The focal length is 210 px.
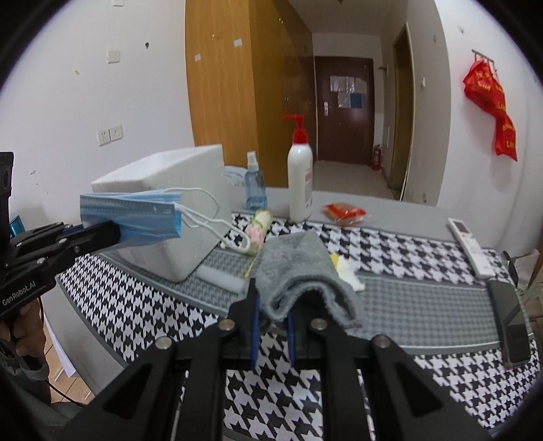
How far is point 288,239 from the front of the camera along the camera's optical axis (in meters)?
0.148

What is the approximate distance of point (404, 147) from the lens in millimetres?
2078

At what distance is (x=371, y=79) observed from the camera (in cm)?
254.2

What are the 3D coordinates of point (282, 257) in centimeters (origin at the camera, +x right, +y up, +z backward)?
(0.6, -1.6, -12.1)

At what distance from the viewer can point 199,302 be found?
9.78 inches

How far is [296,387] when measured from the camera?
15.2cm

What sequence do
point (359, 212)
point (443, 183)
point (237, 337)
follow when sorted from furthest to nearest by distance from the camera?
point (443, 183)
point (359, 212)
point (237, 337)

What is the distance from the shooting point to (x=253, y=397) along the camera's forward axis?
0.477 ft

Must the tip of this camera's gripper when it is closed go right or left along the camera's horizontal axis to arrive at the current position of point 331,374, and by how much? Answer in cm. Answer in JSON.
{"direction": "right", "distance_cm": 1.8}

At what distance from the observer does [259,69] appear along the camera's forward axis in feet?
3.794

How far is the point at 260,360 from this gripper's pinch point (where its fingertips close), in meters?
0.108

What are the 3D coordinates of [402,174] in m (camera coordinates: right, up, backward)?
(1.715, 0.730, -2.261)

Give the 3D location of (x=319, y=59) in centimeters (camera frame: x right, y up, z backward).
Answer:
(84.3, 300.5, -266.5)

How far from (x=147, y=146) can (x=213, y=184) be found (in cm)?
119.5

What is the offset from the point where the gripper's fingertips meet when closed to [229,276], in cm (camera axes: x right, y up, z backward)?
(-5.8, -2.6, -14.5)

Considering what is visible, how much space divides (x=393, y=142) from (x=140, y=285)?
298.2cm

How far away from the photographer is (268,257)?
12.3 cm

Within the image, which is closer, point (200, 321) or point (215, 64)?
point (200, 321)

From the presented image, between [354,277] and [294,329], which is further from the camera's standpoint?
[354,277]

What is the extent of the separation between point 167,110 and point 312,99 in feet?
8.671

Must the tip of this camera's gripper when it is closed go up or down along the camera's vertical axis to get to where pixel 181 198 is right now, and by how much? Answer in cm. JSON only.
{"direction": "up", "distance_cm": 7.9}

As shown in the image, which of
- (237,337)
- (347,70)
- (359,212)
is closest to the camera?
(237,337)

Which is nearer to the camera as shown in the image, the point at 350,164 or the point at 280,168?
the point at 280,168

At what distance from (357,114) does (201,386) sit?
154.29 inches

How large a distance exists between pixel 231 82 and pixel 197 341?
1.579 meters

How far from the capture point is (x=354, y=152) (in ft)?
11.104

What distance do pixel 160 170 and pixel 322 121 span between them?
12.386 ft
